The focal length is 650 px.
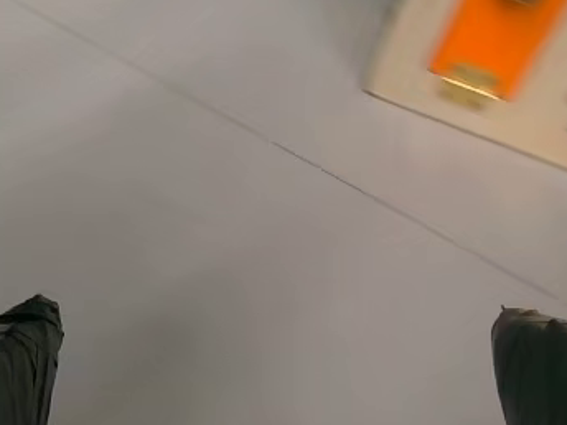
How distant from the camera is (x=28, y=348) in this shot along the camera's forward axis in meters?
0.08

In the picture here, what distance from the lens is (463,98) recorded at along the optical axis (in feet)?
1.19

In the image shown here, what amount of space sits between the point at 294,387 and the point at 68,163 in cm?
13.0

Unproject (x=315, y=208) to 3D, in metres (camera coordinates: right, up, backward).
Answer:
(0.013, 0.001, -0.285)

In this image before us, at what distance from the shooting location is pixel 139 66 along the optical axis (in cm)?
33.0

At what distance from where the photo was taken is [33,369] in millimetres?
83

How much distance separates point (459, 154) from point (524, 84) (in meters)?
0.05

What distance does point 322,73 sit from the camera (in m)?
0.38

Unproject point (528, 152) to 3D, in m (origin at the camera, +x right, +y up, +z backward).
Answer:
(0.130, 0.031, -0.369)

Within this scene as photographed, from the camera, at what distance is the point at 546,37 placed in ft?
1.10

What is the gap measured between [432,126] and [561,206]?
0.08m

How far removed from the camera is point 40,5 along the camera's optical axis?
1.146 ft

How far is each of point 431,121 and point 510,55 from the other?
0.05m

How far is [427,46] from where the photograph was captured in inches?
13.81

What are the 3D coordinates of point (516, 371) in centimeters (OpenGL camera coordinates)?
(3.4, -2.3, -9.7)

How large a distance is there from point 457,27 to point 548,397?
284 millimetres

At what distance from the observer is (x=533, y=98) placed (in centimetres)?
35.3
